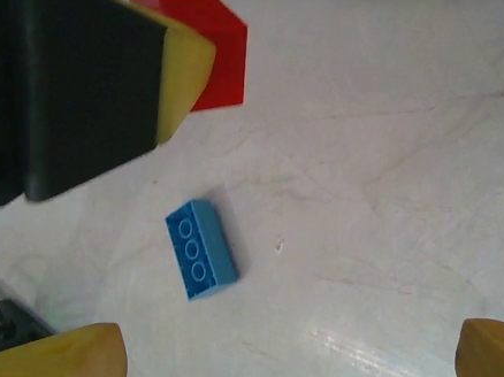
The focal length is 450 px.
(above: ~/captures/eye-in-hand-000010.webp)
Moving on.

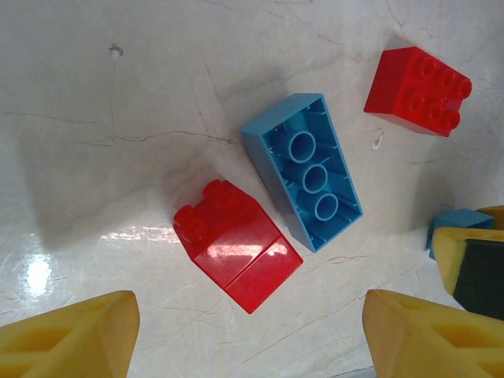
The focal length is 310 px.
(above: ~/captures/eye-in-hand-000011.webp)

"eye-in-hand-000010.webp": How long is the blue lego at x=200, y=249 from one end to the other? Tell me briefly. I make the blue lego at x=200, y=249 about 0.064 metres.
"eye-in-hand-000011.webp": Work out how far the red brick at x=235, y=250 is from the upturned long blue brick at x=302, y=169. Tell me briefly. About 0.044 metres apart.
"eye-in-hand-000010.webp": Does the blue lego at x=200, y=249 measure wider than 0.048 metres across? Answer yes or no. No.
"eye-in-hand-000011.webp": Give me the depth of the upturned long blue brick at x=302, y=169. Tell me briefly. 0.129 metres, roughly.
